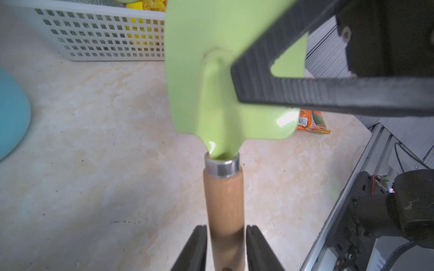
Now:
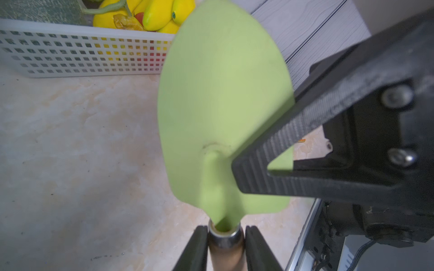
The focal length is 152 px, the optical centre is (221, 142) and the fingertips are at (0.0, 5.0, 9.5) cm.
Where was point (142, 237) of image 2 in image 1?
[157, 209]
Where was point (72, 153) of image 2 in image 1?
[101, 127]
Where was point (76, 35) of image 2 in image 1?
[109, 15]
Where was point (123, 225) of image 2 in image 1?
[141, 195]
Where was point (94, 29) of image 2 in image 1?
[124, 10]
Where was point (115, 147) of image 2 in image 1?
[138, 124]
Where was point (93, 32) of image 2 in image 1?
[123, 12]
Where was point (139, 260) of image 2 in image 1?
[154, 230]
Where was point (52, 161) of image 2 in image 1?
[84, 132]
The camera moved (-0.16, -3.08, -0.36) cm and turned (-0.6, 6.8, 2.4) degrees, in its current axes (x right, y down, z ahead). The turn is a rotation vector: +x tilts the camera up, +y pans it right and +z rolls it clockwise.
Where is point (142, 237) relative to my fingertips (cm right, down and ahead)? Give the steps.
Match in image 1: (157, 209)
Lens distortion: small
Without the rotation = (157, 209) rotated by (0.6, -6.8, -2.4) degrees = (138, 214)
Parallax in y = 214 - 237 = -23 px
Pixels from centre = 214 - 142 = 72 px
Depth = (focal length * move down - pixels from centre * move ahead) / parallax = (152 * (-3.08) - 72 * (-0.36)) / (-23) = (-468.16 - (-25.92)) / (-23) = -442.24 / (-23) = 19.2 cm
Right of the camera ≈ -10.1 cm
Down from the camera ≈ 11.3 cm
From the fingertips = (right, down, depth) - fingertips = (-10.1, 11.3, 19.2) - (0.0, 5.0, 9.5) = (-10.1, 6.3, 9.7) cm
Between the fingers? no
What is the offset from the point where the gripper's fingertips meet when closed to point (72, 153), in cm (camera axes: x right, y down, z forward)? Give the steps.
Match in image 1: (101, 127)
Lens distortion: small
Without the rotation = (101, 127) rotated by (0.6, -6.8, -2.4) degrees = (68, 130)
Parallax in y = 130 - 153 = -23 px
Pixels from centre = 130 - 142 = -12 px
Depth = (focal length * move down - pixels from centre * move ahead) / parallax = (152 * (-3.08) - (-12) * (-0.36)) / (-23) = (-468.16 - 4.32) / (-23) = -472.48 / (-23) = 20.5 cm
Right of the camera = (x - centre x) * depth / focal length = (72 - 221) * 20.5 / 152 = -20.1 cm
Down from the camera = (y - centre y) * depth / focal length = (153 - 142) * 20.5 / 152 = 1.5 cm
From the fingertips = (right, down, depth) - fingertips = (-20.1, 1.5, 20.5) - (0.0, 5.0, 9.5) = (-20.1, -3.5, 11.0) cm
Between the fingers? no
